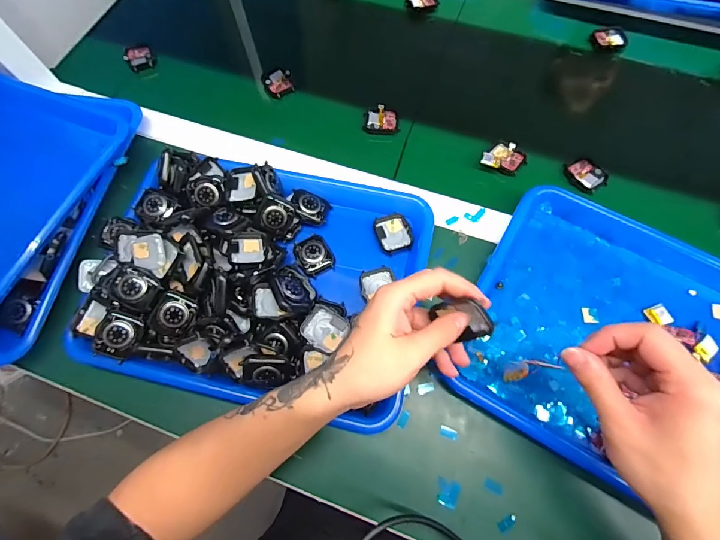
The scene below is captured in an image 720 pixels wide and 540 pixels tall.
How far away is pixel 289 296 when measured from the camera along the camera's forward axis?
1.167 ft

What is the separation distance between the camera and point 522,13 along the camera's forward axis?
584mm

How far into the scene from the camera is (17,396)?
1.091 meters

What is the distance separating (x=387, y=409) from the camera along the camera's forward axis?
341mm

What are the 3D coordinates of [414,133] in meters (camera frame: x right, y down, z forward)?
(0.071, -0.177, 0.487)

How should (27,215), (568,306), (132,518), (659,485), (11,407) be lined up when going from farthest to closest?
(11,407), (27,215), (568,306), (132,518), (659,485)

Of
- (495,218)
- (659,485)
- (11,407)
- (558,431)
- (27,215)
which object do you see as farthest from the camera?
(11,407)

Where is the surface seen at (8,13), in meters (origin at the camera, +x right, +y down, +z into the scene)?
(-0.855, -0.625, 0.915)

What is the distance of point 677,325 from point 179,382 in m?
0.493

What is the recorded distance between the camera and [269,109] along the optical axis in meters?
0.756

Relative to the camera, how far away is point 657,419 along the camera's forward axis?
23.1 cm

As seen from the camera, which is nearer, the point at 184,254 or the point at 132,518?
the point at 132,518

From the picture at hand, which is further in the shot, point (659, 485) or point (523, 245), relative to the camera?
point (523, 245)

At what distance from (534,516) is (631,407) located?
16.6 cm

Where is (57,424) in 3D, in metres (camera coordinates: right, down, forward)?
(-0.813, 0.415, 1.011)

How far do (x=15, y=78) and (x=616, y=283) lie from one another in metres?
0.743

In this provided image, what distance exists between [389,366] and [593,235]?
29.5cm

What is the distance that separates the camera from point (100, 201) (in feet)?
1.409

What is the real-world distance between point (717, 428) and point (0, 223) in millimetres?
775

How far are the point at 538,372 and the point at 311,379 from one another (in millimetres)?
231

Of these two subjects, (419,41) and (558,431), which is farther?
(419,41)

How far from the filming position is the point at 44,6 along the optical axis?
1006mm

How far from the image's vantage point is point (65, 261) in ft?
1.296
